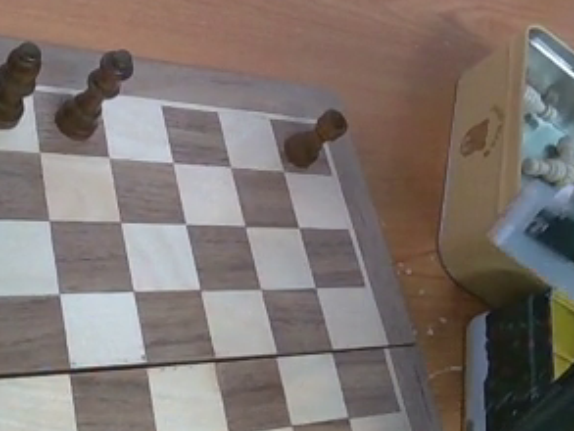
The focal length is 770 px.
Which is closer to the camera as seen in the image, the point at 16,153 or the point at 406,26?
the point at 16,153

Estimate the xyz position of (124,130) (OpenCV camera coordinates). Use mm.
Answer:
(-70, -37, 326)

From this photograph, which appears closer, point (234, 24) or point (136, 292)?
point (136, 292)

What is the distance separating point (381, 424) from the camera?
341 millimetres

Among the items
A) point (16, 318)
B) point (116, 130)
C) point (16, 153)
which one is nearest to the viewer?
point (16, 318)

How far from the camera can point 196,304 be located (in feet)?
1.02

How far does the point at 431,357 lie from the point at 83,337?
0.680ft

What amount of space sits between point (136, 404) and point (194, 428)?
0.083 feet

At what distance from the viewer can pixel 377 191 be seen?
1.468ft

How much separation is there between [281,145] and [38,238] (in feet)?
0.46

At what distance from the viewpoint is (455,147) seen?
1.636ft

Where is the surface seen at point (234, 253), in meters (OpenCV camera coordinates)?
(-0.023, 0.016, 0.333)

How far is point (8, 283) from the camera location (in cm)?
26.5

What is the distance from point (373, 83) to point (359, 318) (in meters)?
0.18

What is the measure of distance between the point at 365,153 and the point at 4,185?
23.3 centimetres

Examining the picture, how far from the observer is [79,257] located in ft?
0.94

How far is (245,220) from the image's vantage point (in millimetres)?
345

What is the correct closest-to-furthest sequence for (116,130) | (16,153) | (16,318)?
(16,318) < (16,153) < (116,130)

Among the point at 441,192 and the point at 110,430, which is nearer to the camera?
the point at 110,430

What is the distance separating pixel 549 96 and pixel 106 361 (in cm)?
40.9

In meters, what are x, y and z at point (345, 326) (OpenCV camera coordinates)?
(0.026, 0.050, 0.353)

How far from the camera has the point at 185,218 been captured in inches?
12.81

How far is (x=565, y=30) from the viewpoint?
68.3 cm
